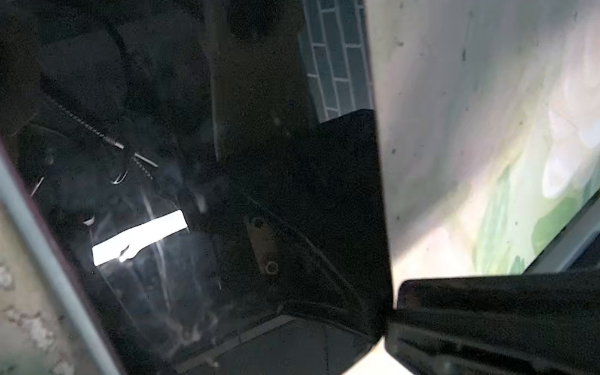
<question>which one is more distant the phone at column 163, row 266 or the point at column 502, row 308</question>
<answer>The point at column 502, row 308.</answer>
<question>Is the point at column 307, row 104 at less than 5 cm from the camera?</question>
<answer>No.</answer>
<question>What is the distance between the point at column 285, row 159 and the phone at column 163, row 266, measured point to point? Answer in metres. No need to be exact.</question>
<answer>0.04 m.</answer>
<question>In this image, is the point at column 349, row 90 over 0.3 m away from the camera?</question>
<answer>No.</answer>
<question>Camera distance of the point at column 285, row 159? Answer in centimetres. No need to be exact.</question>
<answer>10 cm.</answer>
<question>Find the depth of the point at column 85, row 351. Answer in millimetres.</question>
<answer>69 mm.</answer>
